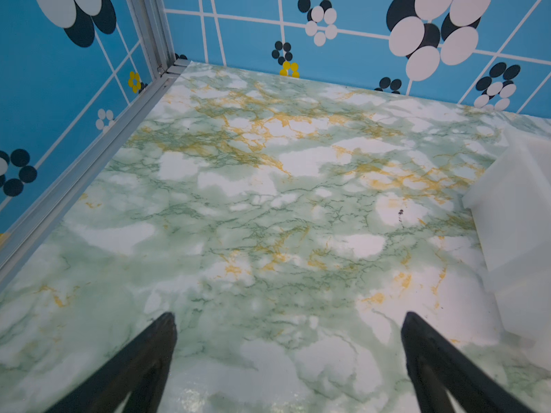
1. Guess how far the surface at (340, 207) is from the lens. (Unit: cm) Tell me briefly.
Measured from the camera, the surface at (340, 207) is 25.2 cm away.
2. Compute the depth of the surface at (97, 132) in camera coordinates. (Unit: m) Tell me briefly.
In this image, the depth of the surface at (97, 132) is roughly 0.321 m.
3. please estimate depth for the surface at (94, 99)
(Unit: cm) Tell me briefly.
The distance from the camera to the surface at (94, 99) is 31.3 cm.
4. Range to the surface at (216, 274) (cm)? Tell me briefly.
From the viewpoint of this photo, the surface at (216, 274) is 20.5 cm away.
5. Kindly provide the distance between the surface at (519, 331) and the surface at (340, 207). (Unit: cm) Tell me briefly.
The 3D distance between the surface at (519, 331) and the surface at (340, 207) comes to 16.5 cm.
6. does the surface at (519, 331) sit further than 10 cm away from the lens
Yes
